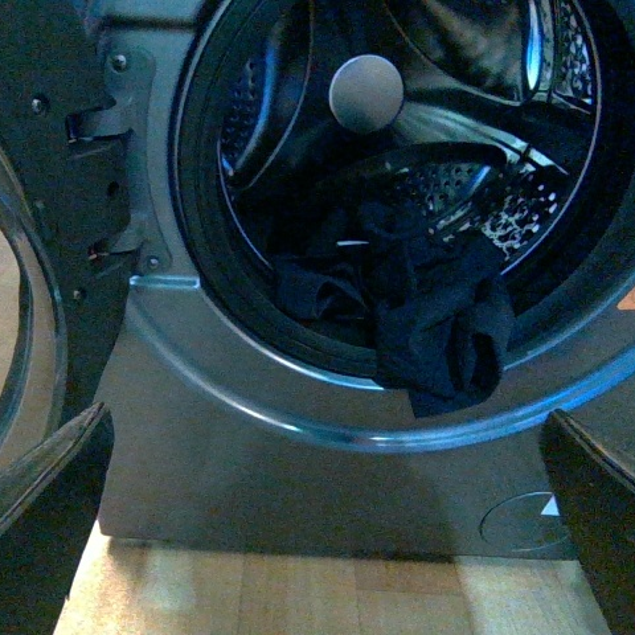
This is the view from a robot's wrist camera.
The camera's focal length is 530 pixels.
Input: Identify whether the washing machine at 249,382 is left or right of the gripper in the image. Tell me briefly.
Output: Should be left.
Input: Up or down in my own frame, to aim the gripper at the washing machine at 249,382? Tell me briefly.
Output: It's down.
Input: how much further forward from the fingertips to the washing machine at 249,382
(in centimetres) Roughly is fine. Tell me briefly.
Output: Around 31 centimetres to go.
